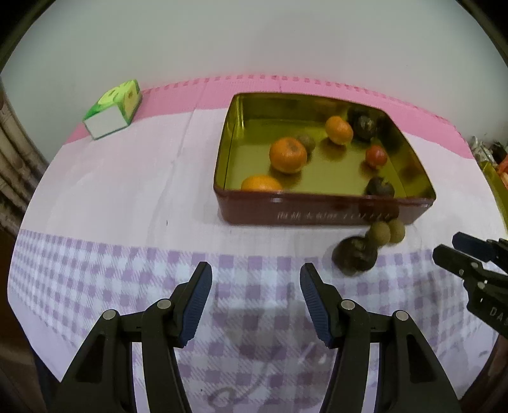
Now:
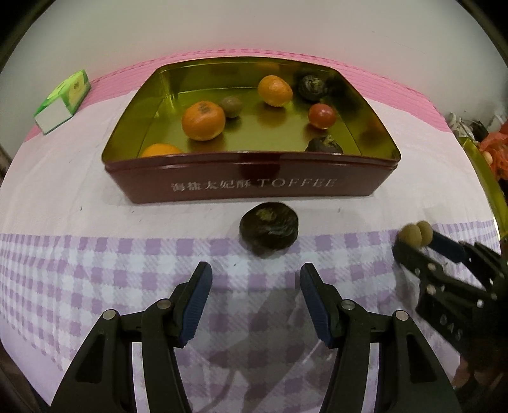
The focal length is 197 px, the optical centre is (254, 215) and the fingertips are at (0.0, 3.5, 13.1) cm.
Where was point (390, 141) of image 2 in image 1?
[426, 179]
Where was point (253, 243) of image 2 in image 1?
[343, 262]
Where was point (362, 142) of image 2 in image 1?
[403, 177]
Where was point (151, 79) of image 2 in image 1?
[231, 106]
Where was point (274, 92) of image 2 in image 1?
[340, 132]
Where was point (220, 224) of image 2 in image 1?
[310, 245]
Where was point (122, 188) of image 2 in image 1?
[224, 211]
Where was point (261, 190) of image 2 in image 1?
[340, 221]
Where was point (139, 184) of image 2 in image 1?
[245, 210]
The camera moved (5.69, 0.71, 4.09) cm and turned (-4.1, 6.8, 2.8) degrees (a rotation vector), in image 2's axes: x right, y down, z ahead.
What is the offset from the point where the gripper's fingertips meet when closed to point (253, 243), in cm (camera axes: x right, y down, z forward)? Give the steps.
Same point in image 1: (343, 262)
Lens distortion: too large to triangulate
Depth by eye ≈ 12.1 cm
Right of the camera = (x - centre x) × depth / focal length = (253 - 254) × 12.1 / 197 = -0.1 cm
Down from the camera = (y - centre y) × depth / focal length = (243 - 215) × 12.1 / 197 = 1.7 cm
Offset = (right, down, depth) - fingertips = (-0.1, 1.7, 12.1) - (0.0, 3.5, 13.1) = (-0.1, -1.8, -1.0) cm
If I closed now, would that point be between the fingertips? no
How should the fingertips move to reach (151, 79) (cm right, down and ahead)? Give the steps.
Same point in image 1: (231, 106)
Lens distortion: too large to triangulate
Depth by eye ≈ 16.0 cm
Right of the camera ≈ -11.8 cm
Down from the camera ≈ -15.5 cm
Offset = (right, down, depth) - fingertips = (-11.8, -15.5, 16.0) - (0.0, 3.5, 13.1) = (-11.8, -19.0, 2.9) cm
If I closed now, would that point be between the fingertips? no
